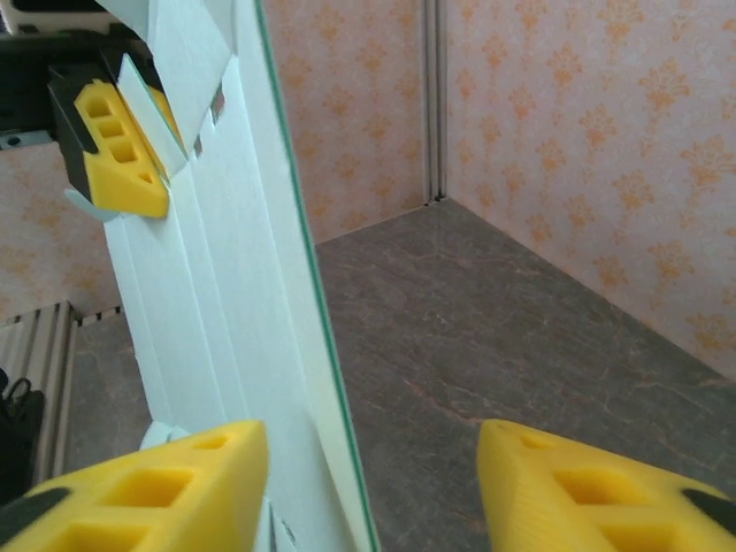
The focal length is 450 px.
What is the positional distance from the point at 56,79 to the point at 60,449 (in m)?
0.488

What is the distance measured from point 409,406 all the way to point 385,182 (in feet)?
1.736

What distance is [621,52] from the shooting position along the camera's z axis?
51.2 centimetres

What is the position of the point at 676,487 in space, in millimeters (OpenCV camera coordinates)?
(44, 31, 64)

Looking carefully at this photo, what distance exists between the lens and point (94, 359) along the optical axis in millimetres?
641

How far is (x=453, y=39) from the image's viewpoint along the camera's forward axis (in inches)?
30.71

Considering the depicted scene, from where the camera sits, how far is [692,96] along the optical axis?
45.9 cm

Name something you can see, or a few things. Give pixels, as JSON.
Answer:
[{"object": "sheet", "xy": [220, 289]}]

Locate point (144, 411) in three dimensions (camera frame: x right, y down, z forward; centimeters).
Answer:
(-28.5, 17.3, 55.6)

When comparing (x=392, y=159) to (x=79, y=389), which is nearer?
(x=79, y=389)

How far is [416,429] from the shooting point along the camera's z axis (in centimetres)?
49.8

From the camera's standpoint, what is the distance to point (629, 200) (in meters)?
0.564

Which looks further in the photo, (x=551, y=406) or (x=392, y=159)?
(x=392, y=159)

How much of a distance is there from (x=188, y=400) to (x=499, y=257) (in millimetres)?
587

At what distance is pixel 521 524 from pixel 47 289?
877 mm

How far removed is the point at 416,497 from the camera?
17.24 inches

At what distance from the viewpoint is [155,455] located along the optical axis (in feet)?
0.240

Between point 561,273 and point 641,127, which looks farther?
point 561,273
